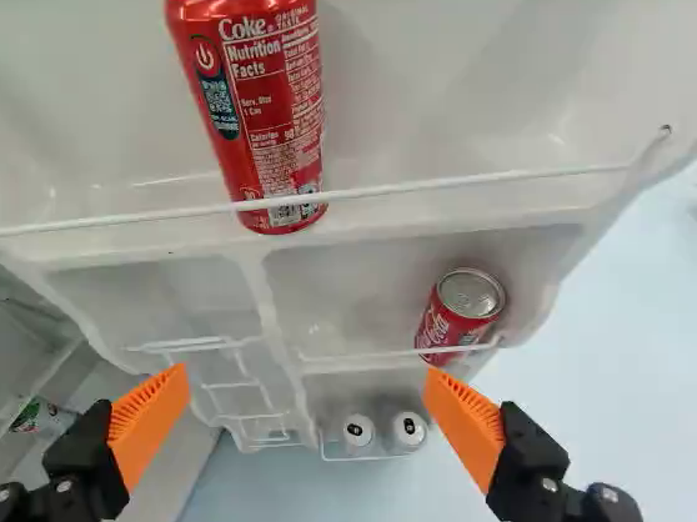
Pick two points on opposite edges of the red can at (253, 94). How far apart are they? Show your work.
Actual size ~ 5.2 cm
Endpoints: (194, 98), (321, 91)
Size in pixels = sqrt((321 - 194)**2 + (98 - 91)**2) = 127 px
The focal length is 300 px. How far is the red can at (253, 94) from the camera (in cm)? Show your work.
Distance = focal length * actual size / size in pixels = 300 * 5.2 / 127 = 12.3 cm
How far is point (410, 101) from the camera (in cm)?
17.2
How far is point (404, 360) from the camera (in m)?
0.333
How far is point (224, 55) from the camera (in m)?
0.101
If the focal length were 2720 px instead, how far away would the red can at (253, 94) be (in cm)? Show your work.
Distance = focal length * actual size / size in pixels = 2720 * 5.2 / 127 = 111.4 cm
